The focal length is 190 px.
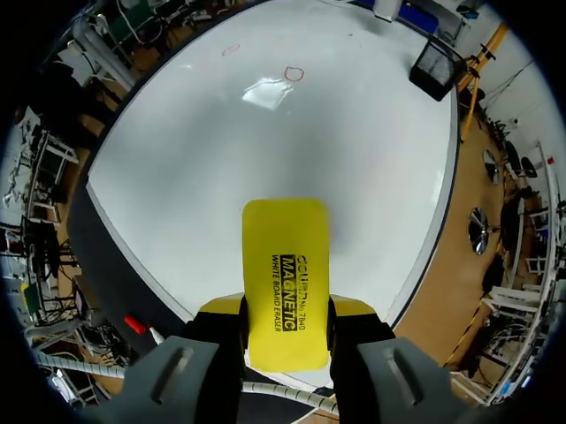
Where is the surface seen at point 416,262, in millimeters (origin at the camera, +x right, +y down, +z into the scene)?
(151, 54, 175)

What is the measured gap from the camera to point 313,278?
92 millimetres

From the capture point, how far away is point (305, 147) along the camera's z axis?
0.646 feet

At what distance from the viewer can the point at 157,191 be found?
7.90 inches

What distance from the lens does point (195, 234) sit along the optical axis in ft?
0.626

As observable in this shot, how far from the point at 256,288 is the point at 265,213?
1.56 inches

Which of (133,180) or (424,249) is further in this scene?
(133,180)

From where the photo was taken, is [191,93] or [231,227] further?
[191,93]

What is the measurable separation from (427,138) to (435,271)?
0.186m

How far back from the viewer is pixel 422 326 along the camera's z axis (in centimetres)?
17.5

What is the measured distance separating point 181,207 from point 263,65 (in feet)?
0.795

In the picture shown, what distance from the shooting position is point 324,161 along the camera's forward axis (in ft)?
0.637

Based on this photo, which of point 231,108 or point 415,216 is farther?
point 231,108

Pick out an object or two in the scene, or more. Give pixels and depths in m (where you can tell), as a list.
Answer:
- holder (437, 64)
- eraser (285, 275): 0.091 m

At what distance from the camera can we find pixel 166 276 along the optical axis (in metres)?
0.186

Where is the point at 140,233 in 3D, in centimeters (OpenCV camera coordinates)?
(-20.1, 2.4, 19.5)

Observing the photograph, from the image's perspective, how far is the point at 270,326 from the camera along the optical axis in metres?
0.085

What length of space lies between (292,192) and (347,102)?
146 mm
